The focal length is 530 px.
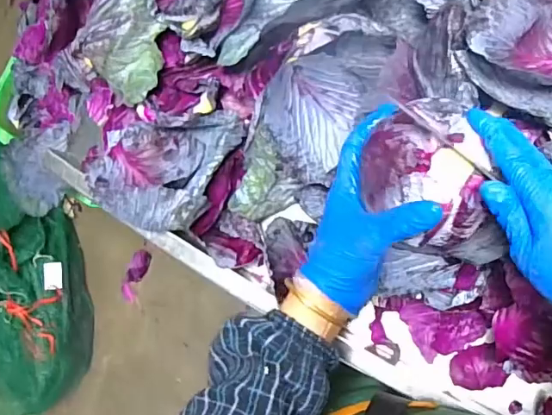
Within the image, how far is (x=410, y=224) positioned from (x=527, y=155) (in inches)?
3.63

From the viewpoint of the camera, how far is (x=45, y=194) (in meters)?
0.803

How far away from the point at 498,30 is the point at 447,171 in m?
0.144

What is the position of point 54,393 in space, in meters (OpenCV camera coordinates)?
(-0.638, 0.470, 1.308)

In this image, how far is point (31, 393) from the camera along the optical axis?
126.0 cm

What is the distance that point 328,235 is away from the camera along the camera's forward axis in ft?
1.323

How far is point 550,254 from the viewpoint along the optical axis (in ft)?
0.974

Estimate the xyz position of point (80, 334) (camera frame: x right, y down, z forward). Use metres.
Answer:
(-0.576, 0.332, 1.416)

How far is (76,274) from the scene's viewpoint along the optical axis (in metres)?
1.415

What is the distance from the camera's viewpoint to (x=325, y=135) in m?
0.551

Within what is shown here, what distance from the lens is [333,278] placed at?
15.51 inches

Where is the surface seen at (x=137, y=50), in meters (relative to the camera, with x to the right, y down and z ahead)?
(-0.161, -0.173, 0.558)

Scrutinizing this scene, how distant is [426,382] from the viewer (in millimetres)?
494

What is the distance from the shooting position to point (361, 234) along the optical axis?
14.82 inches
